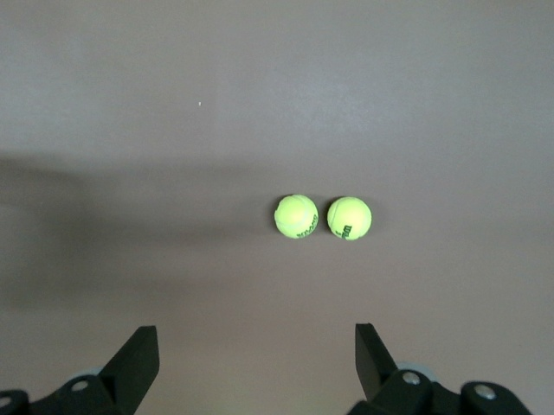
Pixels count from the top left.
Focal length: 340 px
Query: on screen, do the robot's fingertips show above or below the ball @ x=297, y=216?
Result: Below
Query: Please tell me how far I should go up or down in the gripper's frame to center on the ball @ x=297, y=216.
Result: 1.0 cm up
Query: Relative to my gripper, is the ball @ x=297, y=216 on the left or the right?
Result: Right
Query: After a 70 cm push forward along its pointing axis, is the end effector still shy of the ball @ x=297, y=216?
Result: No
